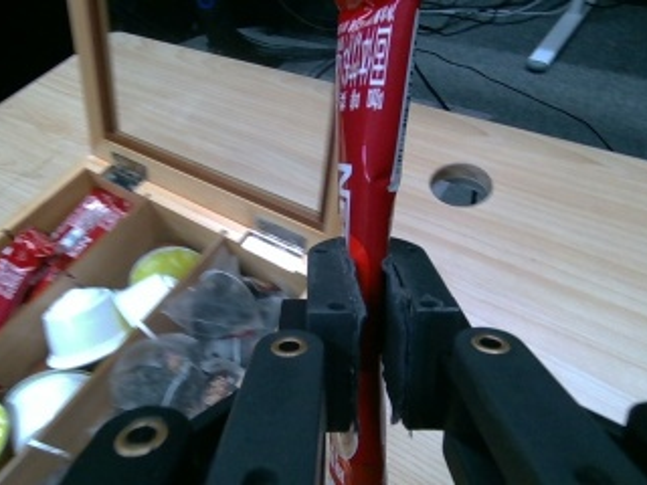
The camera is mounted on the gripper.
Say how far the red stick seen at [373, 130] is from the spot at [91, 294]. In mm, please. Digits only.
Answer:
228
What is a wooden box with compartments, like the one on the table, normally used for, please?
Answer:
Storing and organising small items
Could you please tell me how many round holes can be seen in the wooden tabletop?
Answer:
There is one round hole in the tabletop.
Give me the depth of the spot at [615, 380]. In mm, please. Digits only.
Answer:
252
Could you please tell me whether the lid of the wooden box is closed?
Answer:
No, the lid of the wooden box is not closed.
